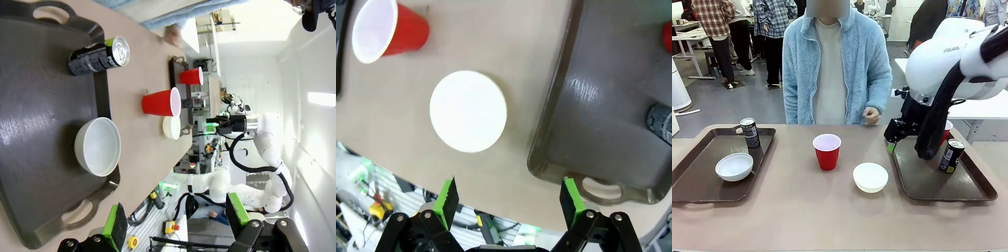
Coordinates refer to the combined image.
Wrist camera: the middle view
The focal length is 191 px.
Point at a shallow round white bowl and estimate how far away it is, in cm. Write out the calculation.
Location: (468, 111)
Endpoints: (468, 70), (468, 152)
Size in pixels = 152 - 70 = 82 px
Actual size ≈ 11.4 cm
Depth = focal length · actual size / size in pixels = 191 · 11.4 / 82 = 26.6 cm
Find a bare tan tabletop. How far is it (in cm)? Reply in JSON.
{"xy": [509, 42], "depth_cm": 26.0}
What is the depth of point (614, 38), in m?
0.223
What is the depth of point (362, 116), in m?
0.358
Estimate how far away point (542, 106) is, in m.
0.281
